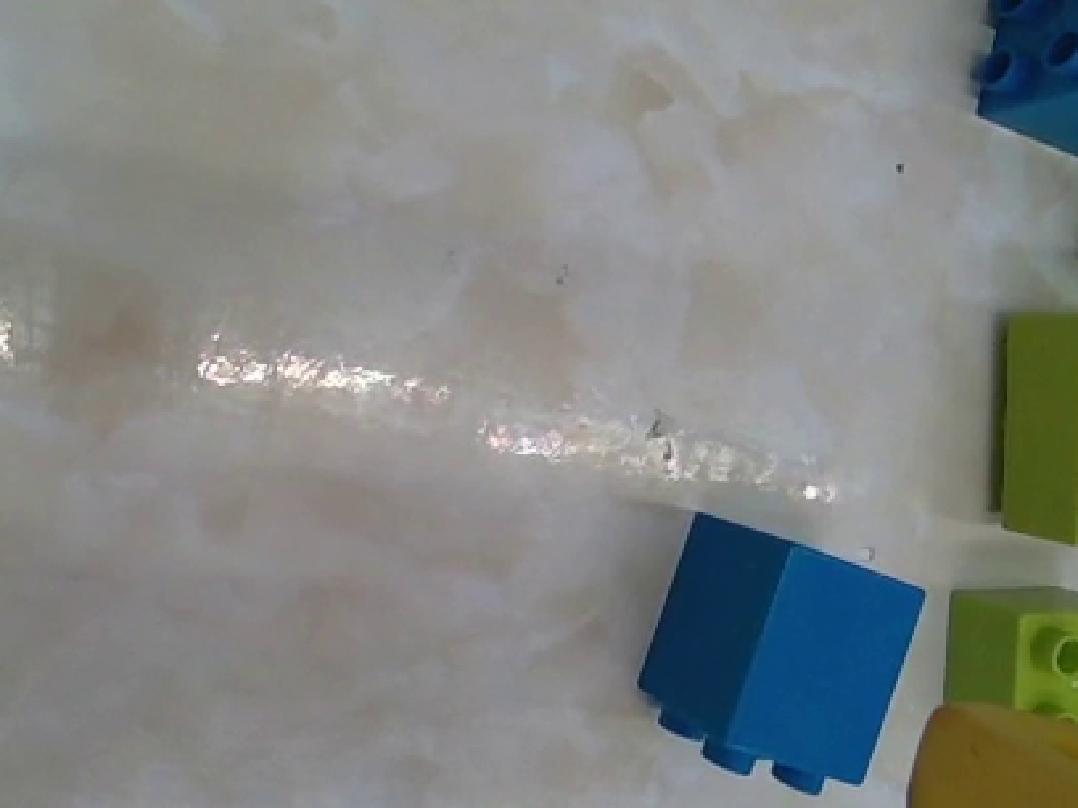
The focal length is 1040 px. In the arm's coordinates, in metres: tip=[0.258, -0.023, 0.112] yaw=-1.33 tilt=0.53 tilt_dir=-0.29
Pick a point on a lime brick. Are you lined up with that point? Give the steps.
Lime brick: at (1044, 656)
Going straight down, the gripper lands at: (239, 555)
Error right in the image ≈ 0.160 m
Error up in the image ≈ -0.024 m
Image right, in the arm's axes = (cos(yaw), sin(yaw)) = (cos(-1.33), sin(-1.33)) = (0.238, -0.971)
Image up, in the arm's axes = (-sin(yaw), cos(yaw)) = (0.971, 0.238)
Move = error right × image right + error up × image up = 0.160 × (0.238, -0.971) + (-0.024) × (0.971, 0.238) = (0.015, -0.161) m
Target = tip + move = (0.258, -0.023) + (0.015, -0.161) = (0.273, -0.184) m
Length of the move = √(0.015² + (-0.161)²) = 0.162 m
Lined up (within 0.02 m)? 0.162 ≥ 0.02, so no
